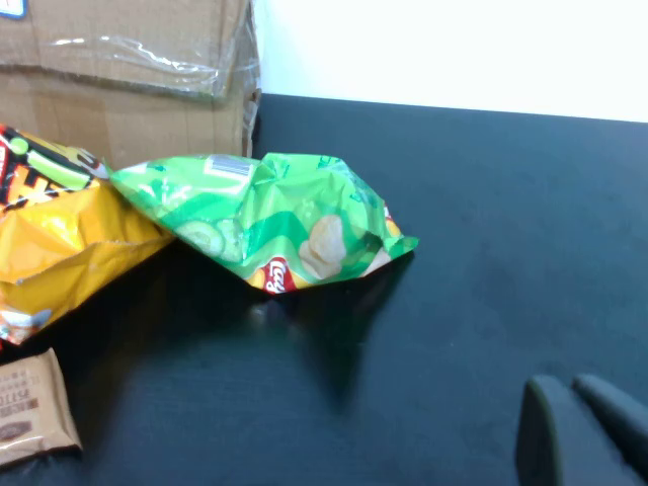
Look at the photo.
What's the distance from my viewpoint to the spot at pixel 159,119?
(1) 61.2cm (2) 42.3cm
2

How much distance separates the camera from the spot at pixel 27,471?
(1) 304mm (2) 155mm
1

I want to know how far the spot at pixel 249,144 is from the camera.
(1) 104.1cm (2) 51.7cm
2

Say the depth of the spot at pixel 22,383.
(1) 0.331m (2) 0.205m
1

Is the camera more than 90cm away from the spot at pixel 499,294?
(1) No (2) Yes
1

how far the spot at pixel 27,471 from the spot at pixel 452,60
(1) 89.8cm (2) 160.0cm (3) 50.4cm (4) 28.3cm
3

